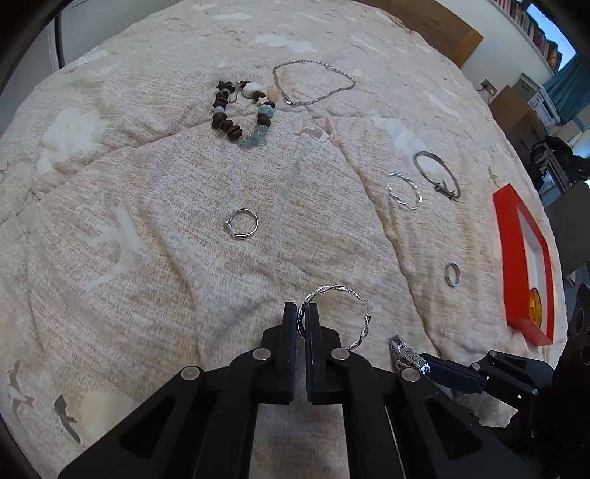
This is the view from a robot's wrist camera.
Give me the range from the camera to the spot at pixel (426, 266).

around 155 mm

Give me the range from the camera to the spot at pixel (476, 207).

around 209 mm

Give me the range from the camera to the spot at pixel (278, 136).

around 150 mm

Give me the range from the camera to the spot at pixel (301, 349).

around 109 mm

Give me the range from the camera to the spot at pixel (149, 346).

around 93 mm

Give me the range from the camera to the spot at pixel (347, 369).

around 70 mm

